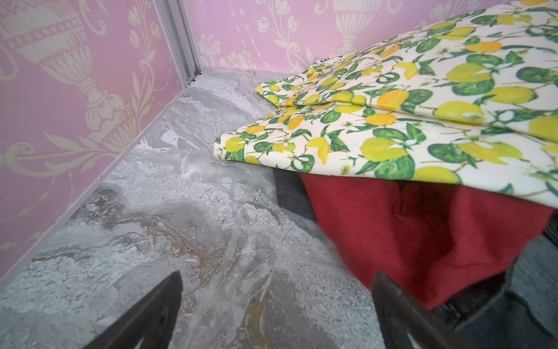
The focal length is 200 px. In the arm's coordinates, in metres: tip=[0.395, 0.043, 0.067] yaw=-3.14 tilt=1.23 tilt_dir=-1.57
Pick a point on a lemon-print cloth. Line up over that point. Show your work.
Lemon-print cloth: pixel (438, 106)
Going straight down, the gripper lands at: (275, 311)
Gap right in the image: about 0.113 m
Gap up in the image: about 0.095 m
Image right, in the arm's axes = (cos(yaw), sin(yaw)) = (cos(-3.14), sin(-3.14)) = (-1.000, -0.002)
Image up, in the arm's axes = (-sin(yaw), cos(yaw)) = (0.002, -1.000)
Move = gap right * image right + gap up * image up = 0.113 * (-1.000, -0.002) + 0.095 * (0.002, -1.000) = (-0.113, -0.095) m
Target = tip + move = (0.395, 0.043) + (-0.113, -0.095) = (0.282, -0.052) m
Length of the move = sqrt((-0.113)^2 + (-0.095)^2) = 0.148 m
Already lined up (within 0.02 m)? 0.148 >= 0.02, so no
